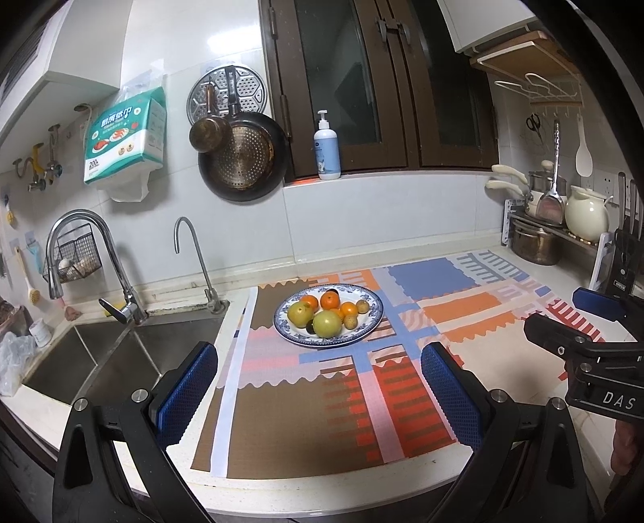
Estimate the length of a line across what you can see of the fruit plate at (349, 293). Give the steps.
True size: about 21.2 cm
Edge pixels: (274, 320), (382, 312)
Apparent size = sqrt((382 - 274)^2 + (320 - 312)^2) = 108 px
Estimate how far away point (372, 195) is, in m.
0.612
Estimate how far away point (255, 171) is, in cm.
51.9
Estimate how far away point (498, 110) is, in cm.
54.5
